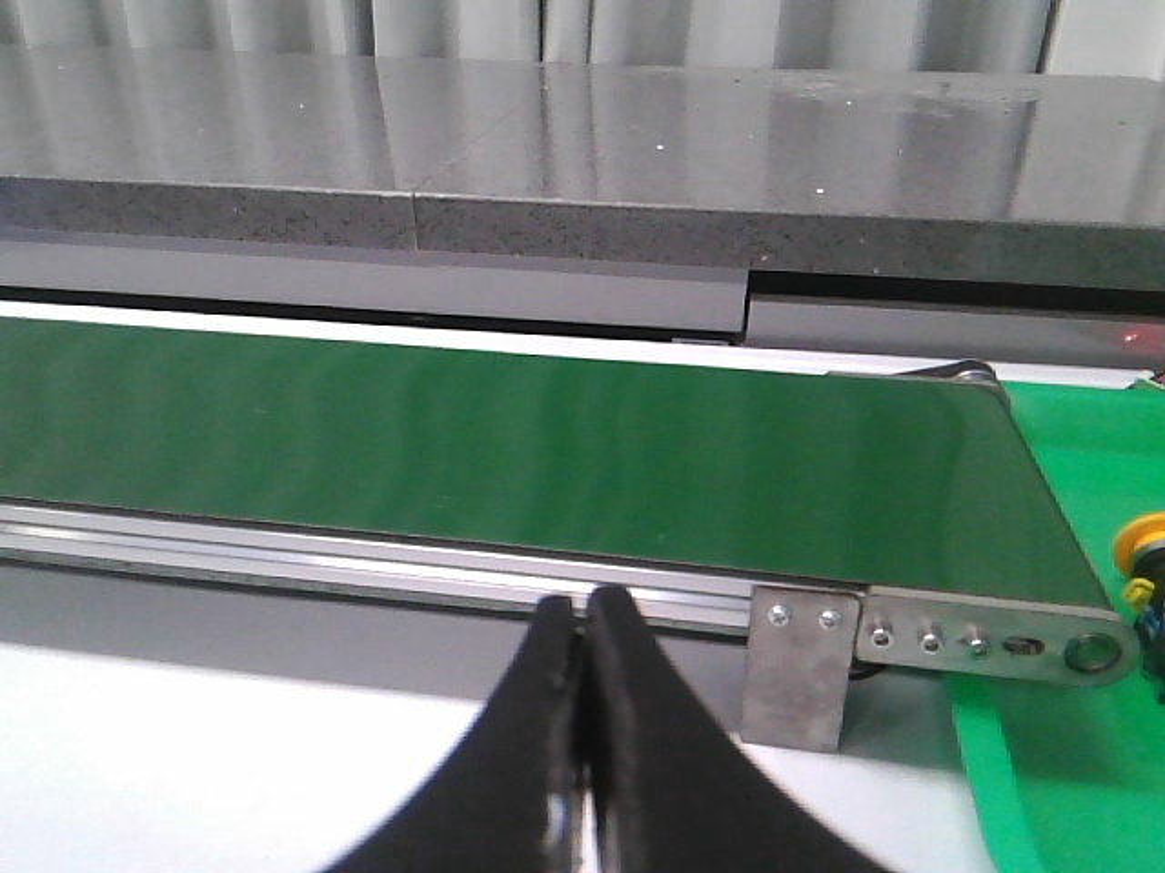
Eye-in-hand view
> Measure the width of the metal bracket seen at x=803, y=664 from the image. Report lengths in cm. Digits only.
3.3
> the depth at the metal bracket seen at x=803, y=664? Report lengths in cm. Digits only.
29.8
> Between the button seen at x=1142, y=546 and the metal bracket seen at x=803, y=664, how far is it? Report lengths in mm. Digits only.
177
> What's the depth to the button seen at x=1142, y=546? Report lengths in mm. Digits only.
373
